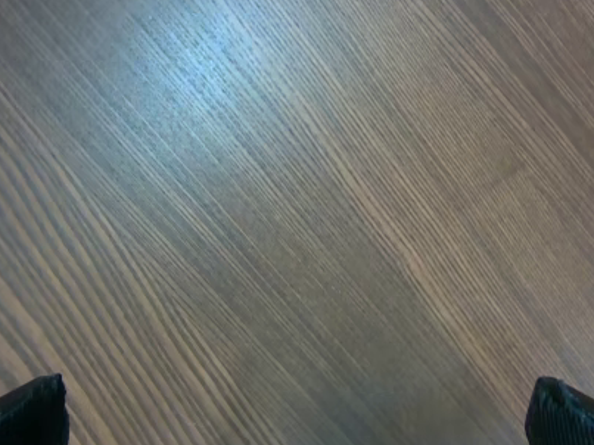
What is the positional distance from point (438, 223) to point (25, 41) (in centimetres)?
26.6

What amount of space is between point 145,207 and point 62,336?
91mm

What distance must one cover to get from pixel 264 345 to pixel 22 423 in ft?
0.70

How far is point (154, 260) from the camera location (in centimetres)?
28.4

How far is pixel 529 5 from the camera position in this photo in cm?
29.5

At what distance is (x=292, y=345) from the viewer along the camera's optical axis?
11.39 inches

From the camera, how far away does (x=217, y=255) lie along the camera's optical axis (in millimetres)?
286

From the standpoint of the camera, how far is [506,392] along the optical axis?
29.6 cm

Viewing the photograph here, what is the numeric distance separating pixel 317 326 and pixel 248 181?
9.7 cm

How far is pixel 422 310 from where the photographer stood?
0.961 ft

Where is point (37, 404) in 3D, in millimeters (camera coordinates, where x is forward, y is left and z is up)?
(85, 46, -33)

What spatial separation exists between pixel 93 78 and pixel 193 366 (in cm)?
18.0

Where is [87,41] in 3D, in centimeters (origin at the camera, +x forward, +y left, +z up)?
(28.1, 12.2, 10.5)

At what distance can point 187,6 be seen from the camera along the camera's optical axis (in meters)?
0.28

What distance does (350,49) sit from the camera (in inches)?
11.38

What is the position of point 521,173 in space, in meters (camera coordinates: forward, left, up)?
(0.295, -0.139, 0.031)

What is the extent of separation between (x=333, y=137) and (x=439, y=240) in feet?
0.30

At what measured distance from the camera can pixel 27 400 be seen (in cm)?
8.2
